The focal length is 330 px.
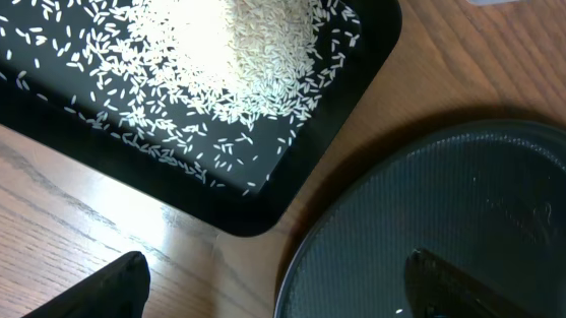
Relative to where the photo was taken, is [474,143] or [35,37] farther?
[474,143]

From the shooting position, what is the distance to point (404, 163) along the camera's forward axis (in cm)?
27.6

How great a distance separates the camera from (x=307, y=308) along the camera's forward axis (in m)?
0.301

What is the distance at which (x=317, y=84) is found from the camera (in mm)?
246

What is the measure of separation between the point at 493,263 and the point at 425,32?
23.5cm

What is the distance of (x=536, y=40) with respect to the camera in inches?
10.69

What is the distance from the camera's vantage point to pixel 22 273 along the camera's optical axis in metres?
0.249

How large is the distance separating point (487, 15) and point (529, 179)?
155 millimetres

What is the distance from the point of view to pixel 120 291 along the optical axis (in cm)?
7.8

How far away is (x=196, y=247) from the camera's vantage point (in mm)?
270

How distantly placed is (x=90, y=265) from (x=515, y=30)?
389mm

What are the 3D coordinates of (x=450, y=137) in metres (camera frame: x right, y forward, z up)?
(0.140, 0.276, 0.018)

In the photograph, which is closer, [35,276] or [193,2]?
[193,2]

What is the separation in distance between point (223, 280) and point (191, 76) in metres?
0.171

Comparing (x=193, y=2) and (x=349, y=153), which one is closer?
(x=193, y=2)

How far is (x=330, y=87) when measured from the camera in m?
0.247

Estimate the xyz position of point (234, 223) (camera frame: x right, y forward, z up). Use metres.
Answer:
(-0.035, 0.236, -0.046)

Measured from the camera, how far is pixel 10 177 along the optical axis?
227mm

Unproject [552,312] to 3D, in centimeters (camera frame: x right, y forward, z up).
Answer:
(29.1, 36.2, -16.6)

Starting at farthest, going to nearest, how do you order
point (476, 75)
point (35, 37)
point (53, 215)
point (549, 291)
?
point (549, 291) → point (476, 75) → point (53, 215) → point (35, 37)

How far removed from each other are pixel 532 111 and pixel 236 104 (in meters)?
0.260

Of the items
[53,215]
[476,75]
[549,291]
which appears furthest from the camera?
[549,291]

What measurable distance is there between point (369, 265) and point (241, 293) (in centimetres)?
11.7
